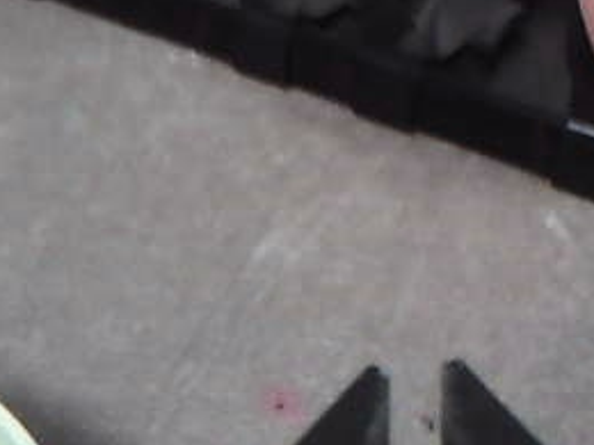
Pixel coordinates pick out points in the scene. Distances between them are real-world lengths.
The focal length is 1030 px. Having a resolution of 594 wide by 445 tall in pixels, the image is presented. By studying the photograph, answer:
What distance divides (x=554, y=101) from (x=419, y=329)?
0.357 feet

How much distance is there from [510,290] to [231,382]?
0.080 meters

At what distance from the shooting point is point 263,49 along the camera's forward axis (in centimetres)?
35.9

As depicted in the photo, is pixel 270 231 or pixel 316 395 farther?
pixel 270 231

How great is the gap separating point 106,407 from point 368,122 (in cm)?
13.5

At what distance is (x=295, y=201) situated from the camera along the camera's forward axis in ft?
1.041

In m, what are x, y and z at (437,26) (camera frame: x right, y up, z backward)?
(0.047, 0.066, -0.343)

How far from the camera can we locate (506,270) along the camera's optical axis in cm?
29.1

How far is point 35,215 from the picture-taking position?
1.040ft

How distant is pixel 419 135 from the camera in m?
0.341

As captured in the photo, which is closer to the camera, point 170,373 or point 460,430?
point 460,430

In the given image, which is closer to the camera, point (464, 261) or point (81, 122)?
point (464, 261)

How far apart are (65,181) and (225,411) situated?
0.106m

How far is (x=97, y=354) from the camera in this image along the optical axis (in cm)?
27.5

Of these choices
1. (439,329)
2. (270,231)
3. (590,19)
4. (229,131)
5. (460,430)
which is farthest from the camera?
(229,131)

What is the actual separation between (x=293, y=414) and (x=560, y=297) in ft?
0.268

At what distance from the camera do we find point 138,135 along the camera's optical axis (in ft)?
1.132

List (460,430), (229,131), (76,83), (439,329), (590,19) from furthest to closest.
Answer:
(76,83)
(229,131)
(439,329)
(590,19)
(460,430)

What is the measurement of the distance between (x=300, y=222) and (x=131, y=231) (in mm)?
49

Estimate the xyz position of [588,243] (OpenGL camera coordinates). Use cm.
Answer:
(8.5, -0.6, -29.8)

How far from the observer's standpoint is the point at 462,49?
352 mm

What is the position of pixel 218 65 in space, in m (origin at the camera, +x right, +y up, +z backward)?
(-0.028, 0.057, -0.375)

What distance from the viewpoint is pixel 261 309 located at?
0.934 ft
